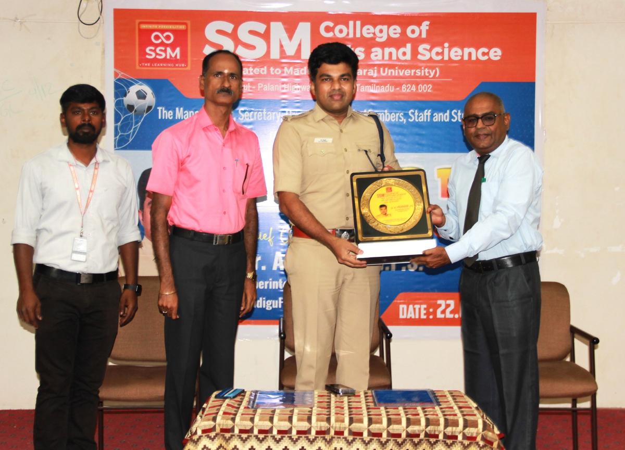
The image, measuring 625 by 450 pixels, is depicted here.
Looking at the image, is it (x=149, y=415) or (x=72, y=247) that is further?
(x=149, y=415)

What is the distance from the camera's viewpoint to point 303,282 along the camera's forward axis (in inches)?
121

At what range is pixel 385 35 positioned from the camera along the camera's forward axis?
14.1ft

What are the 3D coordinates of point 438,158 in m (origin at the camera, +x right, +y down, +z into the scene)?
(0.93, -0.50, 4.38)

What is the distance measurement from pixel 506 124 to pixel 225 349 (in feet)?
6.55

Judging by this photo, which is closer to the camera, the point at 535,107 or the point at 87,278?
the point at 87,278

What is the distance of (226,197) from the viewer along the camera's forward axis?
3266 mm

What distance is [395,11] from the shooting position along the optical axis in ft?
14.0

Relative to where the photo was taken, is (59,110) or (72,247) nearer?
(72,247)

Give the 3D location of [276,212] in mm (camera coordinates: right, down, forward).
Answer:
(-268, -92, 4434)

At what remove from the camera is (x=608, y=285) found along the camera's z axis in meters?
4.48

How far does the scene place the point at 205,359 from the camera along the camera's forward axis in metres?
3.37

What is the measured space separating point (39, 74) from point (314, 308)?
283 cm

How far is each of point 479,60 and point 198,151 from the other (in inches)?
89.6

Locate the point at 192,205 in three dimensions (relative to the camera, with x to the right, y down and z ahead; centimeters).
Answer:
(-65, -10, 321)

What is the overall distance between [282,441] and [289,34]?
9.90ft

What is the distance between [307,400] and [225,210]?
1.24 metres

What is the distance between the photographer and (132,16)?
4.23 metres

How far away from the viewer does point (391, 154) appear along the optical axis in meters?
3.35

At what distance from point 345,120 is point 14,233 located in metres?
1.87

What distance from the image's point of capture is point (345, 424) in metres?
2.22
